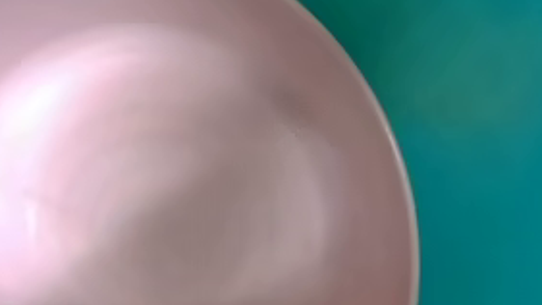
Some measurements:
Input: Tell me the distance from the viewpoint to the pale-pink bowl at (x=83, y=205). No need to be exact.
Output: ~16 centimeters
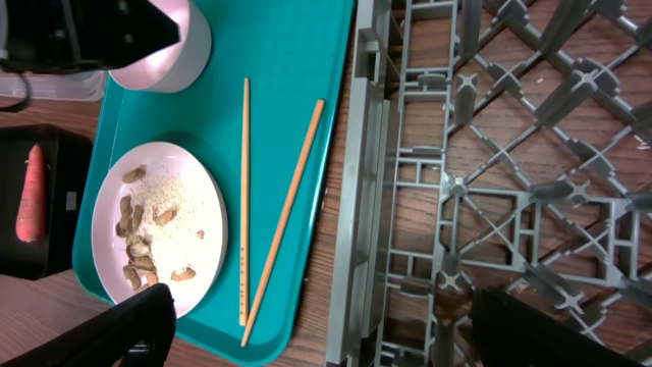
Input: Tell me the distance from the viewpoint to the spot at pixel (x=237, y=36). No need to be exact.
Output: ~35 centimeters
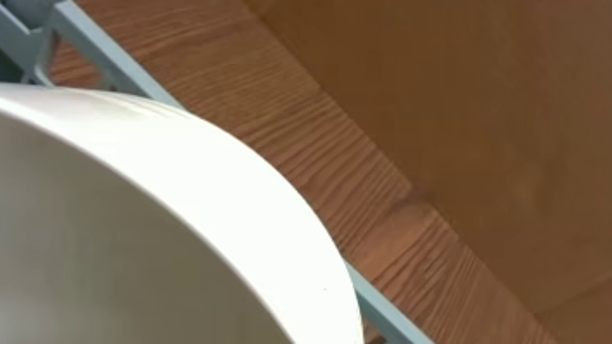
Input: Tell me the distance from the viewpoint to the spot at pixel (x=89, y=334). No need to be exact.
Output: ~13 centimeters
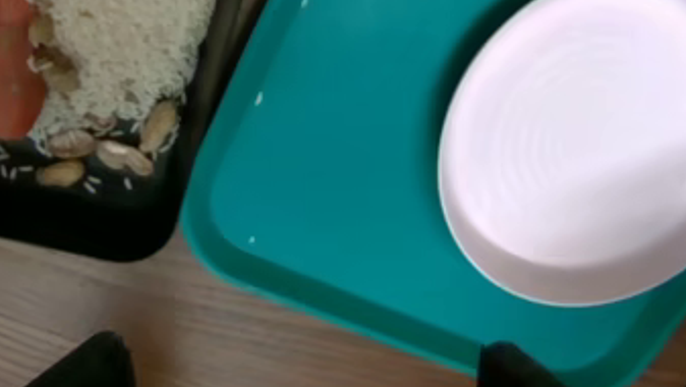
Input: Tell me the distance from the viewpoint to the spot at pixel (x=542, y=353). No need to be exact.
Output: ~42 centimeters
